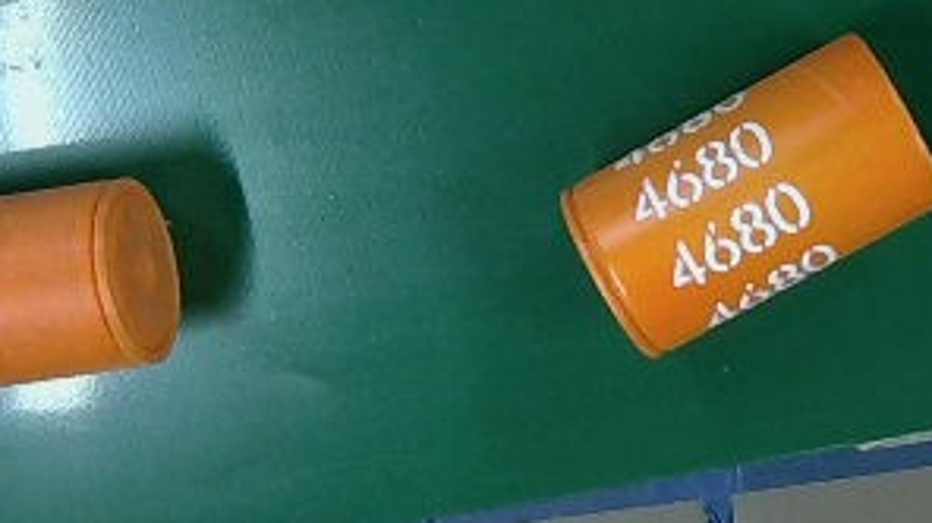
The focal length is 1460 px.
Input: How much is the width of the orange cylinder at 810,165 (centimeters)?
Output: 4.6 centimeters
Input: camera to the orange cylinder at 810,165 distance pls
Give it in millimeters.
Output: 338 millimeters
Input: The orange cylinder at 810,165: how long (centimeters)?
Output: 8.2 centimeters
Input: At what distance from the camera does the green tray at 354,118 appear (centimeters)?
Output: 36.8 centimeters
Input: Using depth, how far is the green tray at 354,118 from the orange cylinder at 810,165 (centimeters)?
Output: 11.7 centimeters
